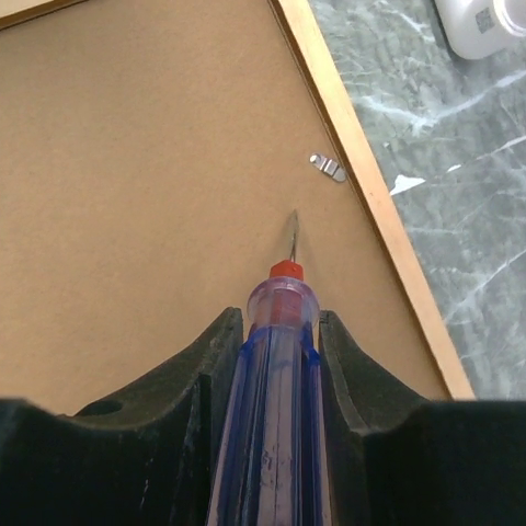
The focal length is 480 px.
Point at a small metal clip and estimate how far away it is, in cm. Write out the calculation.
Pixel: (329, 167)
Edges: (312, 155), (346, 178)
Size in pixels = sqrt((346 - 312)^2 + (178 - 155)^2) = 41 px
Real size: about 2.2 cm
Distance from the camera = focal length * real size / size in pixels = 480 * 2.2 / 41 = 25.8 cm
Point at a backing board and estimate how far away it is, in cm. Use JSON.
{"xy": [45, 219], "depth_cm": 21.1}
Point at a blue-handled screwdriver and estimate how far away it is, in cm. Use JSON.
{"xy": [281, 362], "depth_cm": 12.4}
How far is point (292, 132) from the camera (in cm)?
24.8
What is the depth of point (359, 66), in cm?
27.2
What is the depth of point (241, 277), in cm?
24.6
